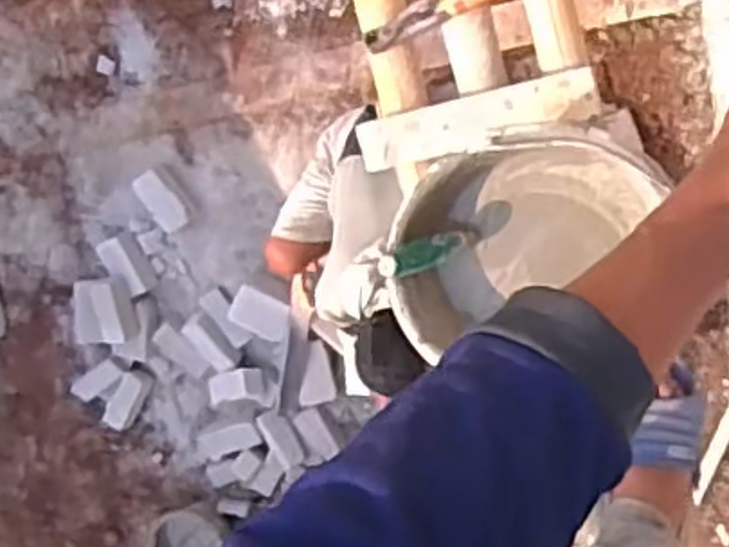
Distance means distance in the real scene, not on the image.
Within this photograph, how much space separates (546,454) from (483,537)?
0.127 ft

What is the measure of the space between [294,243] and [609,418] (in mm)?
2361

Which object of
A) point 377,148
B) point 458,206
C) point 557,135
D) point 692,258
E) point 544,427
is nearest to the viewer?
point 544,427

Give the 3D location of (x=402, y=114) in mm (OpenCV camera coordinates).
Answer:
(43, -179, 1137)

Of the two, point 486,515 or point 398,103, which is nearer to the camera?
point 486,515

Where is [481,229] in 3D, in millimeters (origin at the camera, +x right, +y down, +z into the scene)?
(120, -45, 1036)

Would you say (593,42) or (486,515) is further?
(593,42)

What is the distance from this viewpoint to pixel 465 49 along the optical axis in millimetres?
1129

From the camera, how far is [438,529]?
314 mm

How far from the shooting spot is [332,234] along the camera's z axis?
2633 millimetres

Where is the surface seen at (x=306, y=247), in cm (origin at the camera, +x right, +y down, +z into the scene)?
(-14.9, -6.9, 267.5)

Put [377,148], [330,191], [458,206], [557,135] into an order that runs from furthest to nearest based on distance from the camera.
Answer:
[330,191]
[377,148]
[458,206]
[557,135]

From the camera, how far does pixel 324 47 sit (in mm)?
2919

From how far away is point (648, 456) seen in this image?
3.497 ft

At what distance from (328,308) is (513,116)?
1.561 metres

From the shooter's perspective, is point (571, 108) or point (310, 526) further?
point (571, 108)

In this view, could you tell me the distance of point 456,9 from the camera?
3.629 ft

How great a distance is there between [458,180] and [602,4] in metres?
1.810

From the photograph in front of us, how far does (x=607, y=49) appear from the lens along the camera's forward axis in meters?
2.694

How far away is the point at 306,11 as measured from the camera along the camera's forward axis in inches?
114.05

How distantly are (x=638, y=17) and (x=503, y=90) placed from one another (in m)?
1.686

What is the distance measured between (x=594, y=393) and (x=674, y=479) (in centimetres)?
78.3

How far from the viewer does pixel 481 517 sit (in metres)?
0.322
